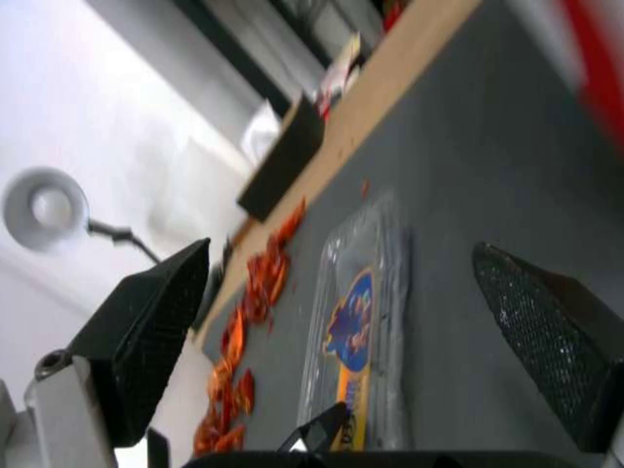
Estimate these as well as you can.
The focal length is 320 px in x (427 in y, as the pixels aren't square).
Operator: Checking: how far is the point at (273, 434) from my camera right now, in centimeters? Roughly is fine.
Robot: I'd say 35 centimeters.
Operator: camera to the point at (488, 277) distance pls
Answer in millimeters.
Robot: 107 millimeters.
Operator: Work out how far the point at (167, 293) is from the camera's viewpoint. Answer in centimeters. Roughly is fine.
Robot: 9 centimeters.
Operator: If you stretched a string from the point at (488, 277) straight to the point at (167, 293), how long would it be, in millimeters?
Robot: Best guess: 103 millimeters.
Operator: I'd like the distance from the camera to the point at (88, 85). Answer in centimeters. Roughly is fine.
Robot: Its depth is about 75 centimeters.
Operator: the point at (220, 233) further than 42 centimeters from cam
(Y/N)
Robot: Y
